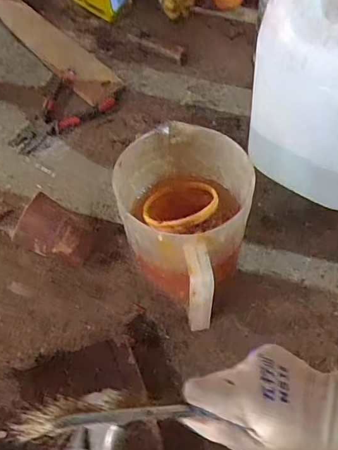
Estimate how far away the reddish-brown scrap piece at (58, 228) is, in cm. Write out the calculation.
Edge pixels: (22, 212), (92, 249)
Actual size across the view ≈ 11.1 cm
Apparent size = √((92 − 22)² + (249 − 212)²) = 79 px
Focal length ≈ 450 px
Distance = focal length × actual size ÷ apparent size = 450 × 11.1 ÷ 79 = 63.2 cm
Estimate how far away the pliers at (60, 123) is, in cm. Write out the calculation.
Edge pixels: (16, 149), (116, 93)
Actual size across the view ≈ 19.2 cm
Apparent size = √((116 − 16)² + (149 − 93)²) = 115 px
Distance = focal length × actual size ÷ apparent size = 450 × 19.2 ÷ 115 = 75.1 cm
